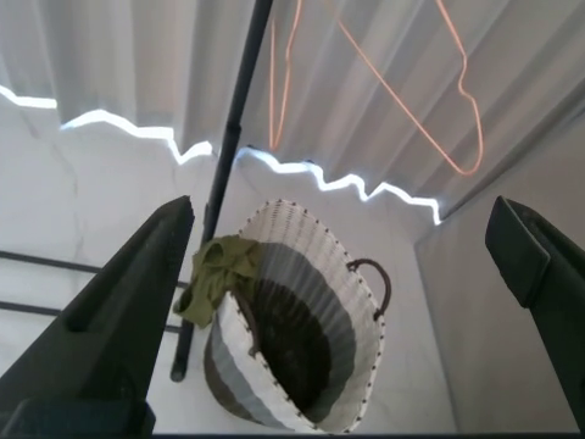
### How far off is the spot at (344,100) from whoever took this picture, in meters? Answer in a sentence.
The distance between the lens and the spot at (344,100) is 1.43 metres.

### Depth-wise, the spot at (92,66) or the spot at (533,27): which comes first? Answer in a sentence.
Between the spot at (533,27) and the spot at (92,66), the nearer to the camera turns out to be the spot at (533,27).

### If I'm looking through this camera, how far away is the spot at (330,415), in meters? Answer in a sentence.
Along the camera's viewing axis, the spot at (330,415) is 0.87 metres out.

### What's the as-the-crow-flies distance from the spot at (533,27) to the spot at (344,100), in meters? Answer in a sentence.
The vector from the spot at (533,27) to the spot at (344,100) has a length of 0.63 metres.

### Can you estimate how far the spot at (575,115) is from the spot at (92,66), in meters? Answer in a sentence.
As the crow flies, the spot at (92,66) to the spot at (575,115) is 1.66 metres.

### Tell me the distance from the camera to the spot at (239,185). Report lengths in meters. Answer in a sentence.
The camera depth at the spot at (239,185) is 1.58 metres.

